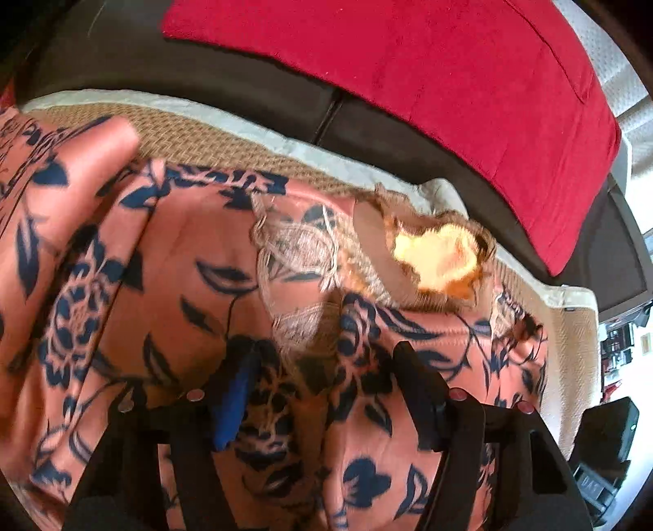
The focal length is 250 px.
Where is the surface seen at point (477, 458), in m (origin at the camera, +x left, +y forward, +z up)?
(-0.040, 0.044, -0.047)

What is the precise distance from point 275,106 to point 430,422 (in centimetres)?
29.1

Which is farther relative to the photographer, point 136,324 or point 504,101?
point 504,101

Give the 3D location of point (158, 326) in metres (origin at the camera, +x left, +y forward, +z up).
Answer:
(0.069, 0.087, -0.020)

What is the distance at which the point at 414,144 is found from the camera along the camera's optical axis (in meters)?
0.26

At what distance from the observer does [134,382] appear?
0.07 meters

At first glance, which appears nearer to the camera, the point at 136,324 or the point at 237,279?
the point at 136,324

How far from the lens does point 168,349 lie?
8.5 centimetres

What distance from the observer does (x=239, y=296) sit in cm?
10.8

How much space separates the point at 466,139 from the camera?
0.24 metres

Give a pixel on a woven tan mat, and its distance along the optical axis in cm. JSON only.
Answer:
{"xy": [196, 135], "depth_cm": 14.8}

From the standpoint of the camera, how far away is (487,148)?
9.89 inches

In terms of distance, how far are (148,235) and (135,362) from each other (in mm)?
59

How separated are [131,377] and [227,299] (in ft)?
0.19

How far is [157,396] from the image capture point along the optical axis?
0.247 feet

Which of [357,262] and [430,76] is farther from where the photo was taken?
[430,76]

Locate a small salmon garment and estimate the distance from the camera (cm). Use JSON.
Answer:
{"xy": [172, 253], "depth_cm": 10.0}

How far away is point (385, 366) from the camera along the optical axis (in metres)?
0.11

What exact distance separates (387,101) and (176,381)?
300 millimetres

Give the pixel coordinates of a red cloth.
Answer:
(429, 74)
